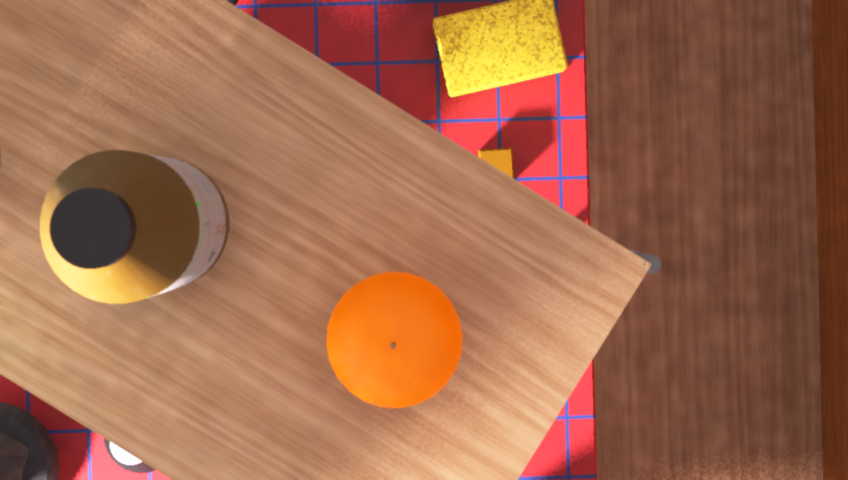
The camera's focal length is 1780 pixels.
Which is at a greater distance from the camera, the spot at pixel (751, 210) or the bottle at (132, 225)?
spot at pixel (751, 210)
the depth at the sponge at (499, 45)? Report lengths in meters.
1.41
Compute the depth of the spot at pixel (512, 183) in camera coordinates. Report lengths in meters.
0.84
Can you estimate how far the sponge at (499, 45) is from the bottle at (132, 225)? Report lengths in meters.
0.78
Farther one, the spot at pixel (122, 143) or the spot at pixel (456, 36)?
spot at pixel (456, 36)
